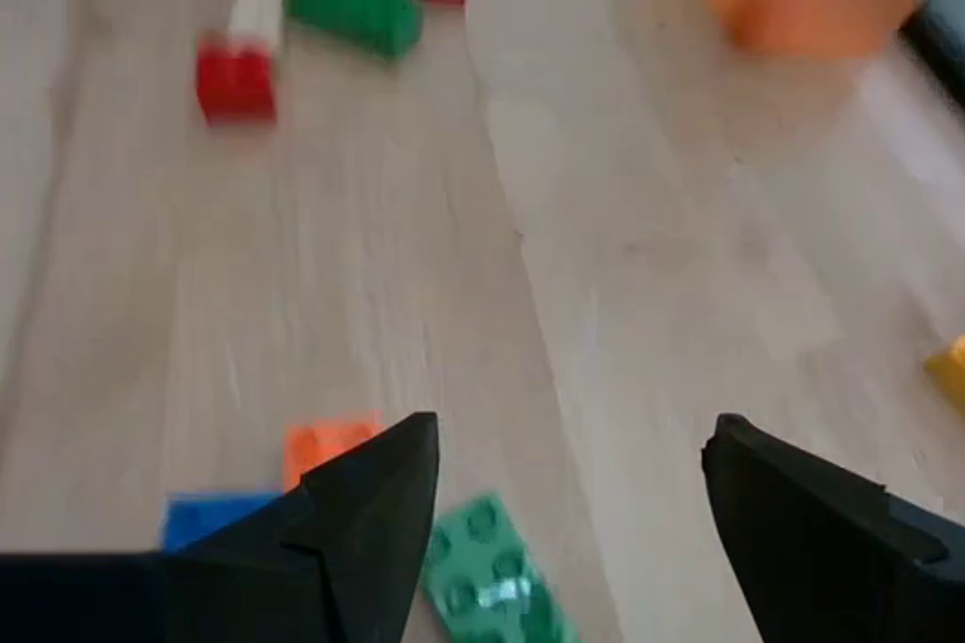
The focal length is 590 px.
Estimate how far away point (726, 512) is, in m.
0.096
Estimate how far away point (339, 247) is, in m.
0.253
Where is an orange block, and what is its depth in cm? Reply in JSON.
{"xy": [322, 441], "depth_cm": 19.0}
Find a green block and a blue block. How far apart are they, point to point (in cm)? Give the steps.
Green block: pixel (501, 612), depth ~ 17.2 cm
Blue block: pixel (200, 512), depth ~ 17.4 cm
Gap across the image ~ 9.4 cm
Depth gap = 17.4 - 17.2 = 0.2 cm
Distance = sqrt(gap across the image**2 + depth gap**2) = sqrt(9.4**2 + 0.2**2) = 9.4 cm
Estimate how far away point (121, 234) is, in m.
0.241
